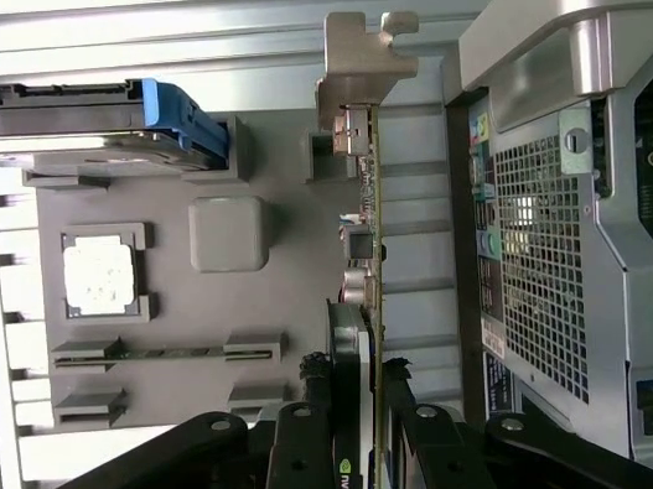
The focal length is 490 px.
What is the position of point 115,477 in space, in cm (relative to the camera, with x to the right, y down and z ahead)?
(-3.7, 4.1, 8.6)

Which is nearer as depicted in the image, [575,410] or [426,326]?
[575,410]

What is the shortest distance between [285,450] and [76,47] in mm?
329

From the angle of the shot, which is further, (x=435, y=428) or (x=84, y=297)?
(x=84, y=297)

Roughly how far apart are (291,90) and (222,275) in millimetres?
132

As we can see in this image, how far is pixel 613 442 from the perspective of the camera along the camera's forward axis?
0.181 metres

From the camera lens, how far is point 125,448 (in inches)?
13.48

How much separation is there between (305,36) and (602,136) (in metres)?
0.210

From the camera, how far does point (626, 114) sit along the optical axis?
0.177 meters

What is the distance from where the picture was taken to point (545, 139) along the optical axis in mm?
211

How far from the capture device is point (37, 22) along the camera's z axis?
322 millimetres

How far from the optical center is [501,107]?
26.2 cm

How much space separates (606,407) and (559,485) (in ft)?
0.362

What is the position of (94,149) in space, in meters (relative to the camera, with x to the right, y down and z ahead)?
(-0.088, -0.036, 0.183)

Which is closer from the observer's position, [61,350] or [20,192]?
[61,350]

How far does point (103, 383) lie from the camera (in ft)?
1.086

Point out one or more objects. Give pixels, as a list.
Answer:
- gpu (369, 249)

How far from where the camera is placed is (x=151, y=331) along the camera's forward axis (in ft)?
1.079
